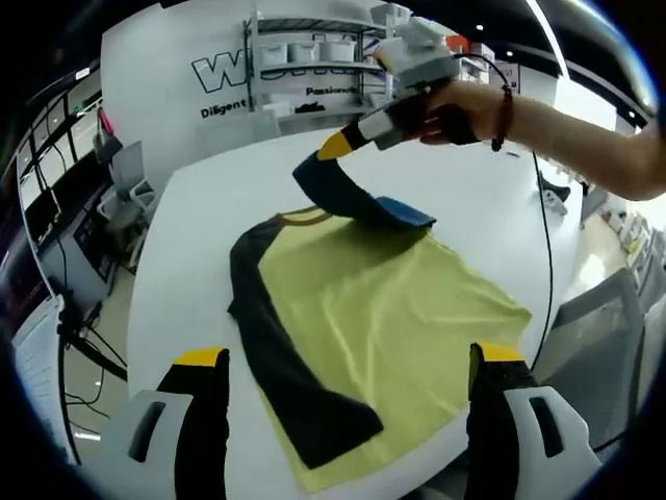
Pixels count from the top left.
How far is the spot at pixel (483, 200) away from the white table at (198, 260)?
692 mm
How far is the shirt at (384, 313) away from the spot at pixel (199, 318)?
266 mm
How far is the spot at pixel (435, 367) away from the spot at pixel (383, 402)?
75 mm
